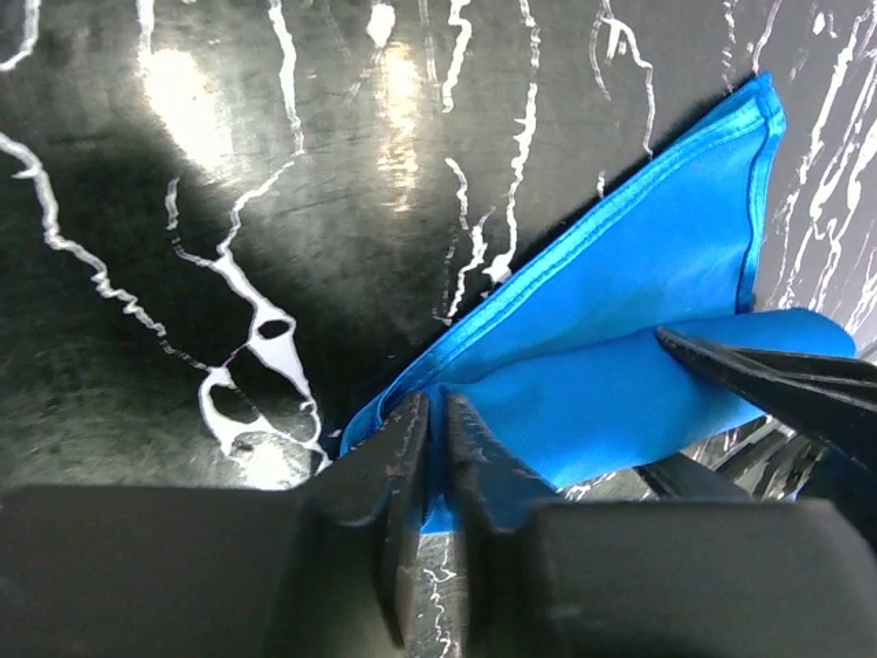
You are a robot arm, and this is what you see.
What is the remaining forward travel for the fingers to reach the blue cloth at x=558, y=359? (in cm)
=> 2.3
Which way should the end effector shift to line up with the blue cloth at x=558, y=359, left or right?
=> right
